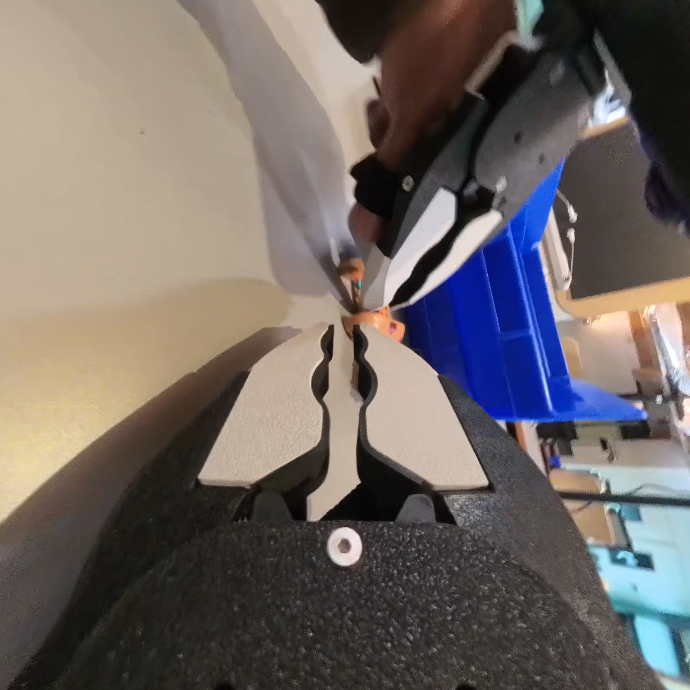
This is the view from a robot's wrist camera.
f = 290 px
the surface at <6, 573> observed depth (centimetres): 6.5
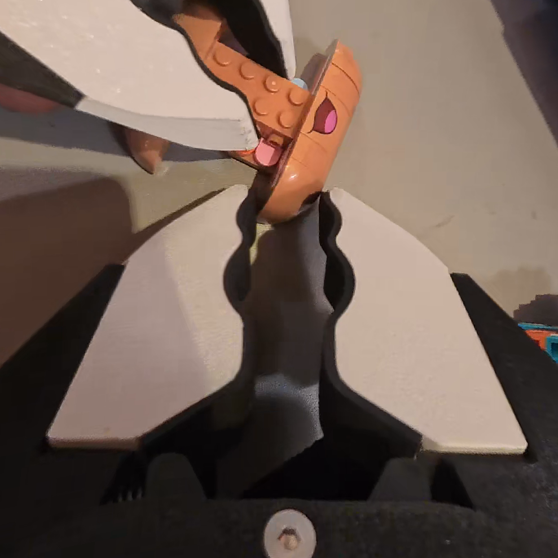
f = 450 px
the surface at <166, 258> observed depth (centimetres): 9.8
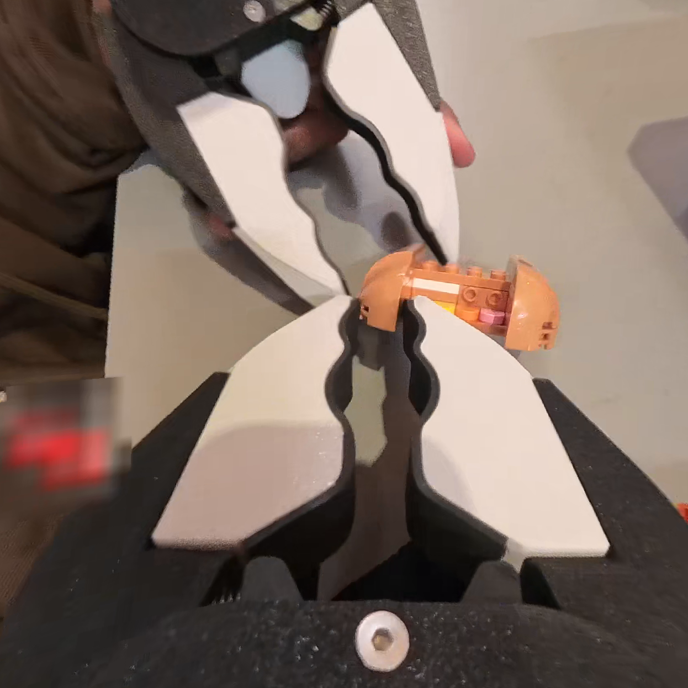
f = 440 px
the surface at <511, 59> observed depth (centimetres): 25.3
